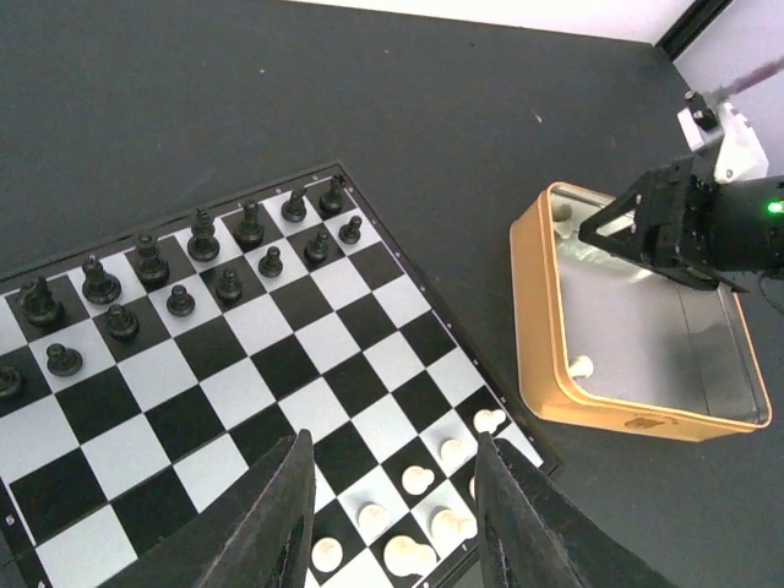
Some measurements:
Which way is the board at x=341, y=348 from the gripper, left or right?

left

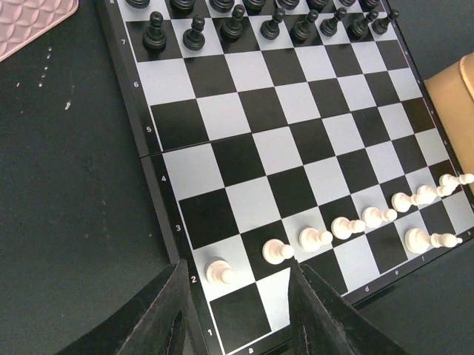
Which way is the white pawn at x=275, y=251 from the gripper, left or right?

right

